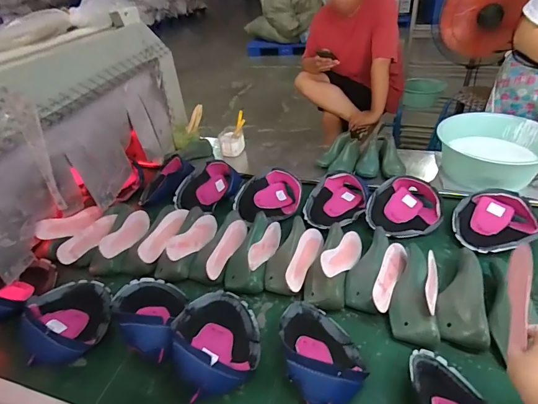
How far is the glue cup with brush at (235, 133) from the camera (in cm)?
127.8
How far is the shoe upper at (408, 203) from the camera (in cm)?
94.3
